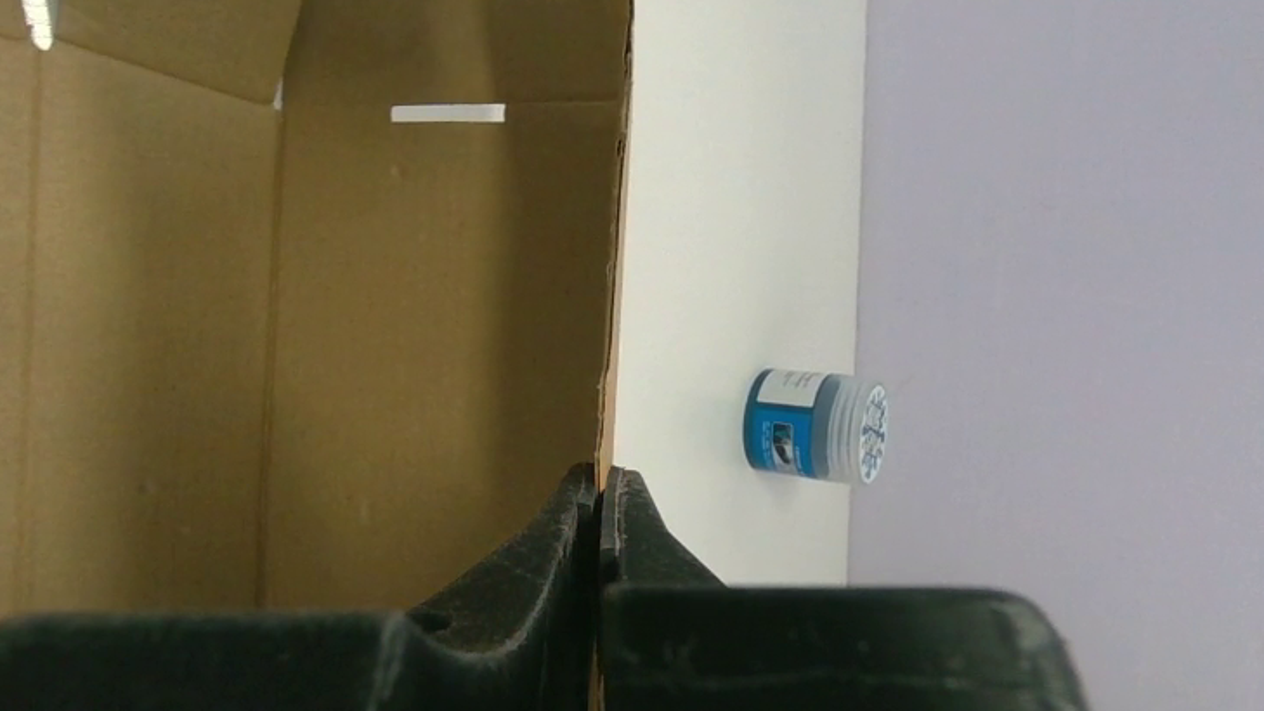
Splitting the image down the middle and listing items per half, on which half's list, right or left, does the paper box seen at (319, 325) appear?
left
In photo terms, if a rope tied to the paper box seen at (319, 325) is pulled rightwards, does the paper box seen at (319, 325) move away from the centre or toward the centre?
toward the centre
